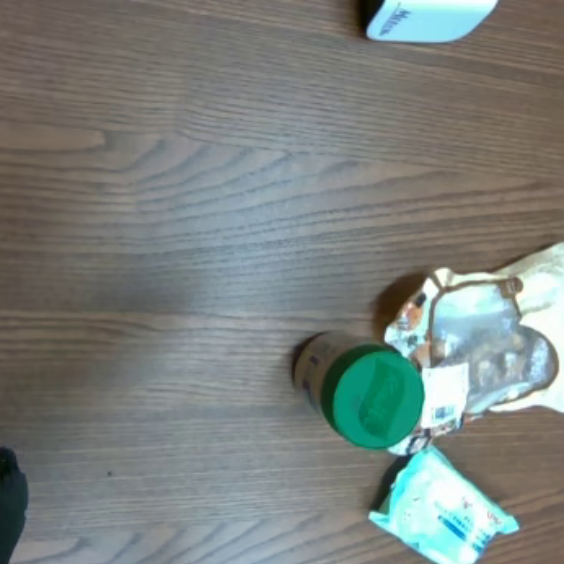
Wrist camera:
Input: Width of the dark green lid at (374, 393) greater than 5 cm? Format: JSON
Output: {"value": true}
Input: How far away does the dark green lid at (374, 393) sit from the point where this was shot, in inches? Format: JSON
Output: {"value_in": 13.3}
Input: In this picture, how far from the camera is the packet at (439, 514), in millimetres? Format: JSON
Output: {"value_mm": 435}
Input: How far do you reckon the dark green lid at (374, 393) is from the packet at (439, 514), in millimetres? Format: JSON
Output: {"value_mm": 167}
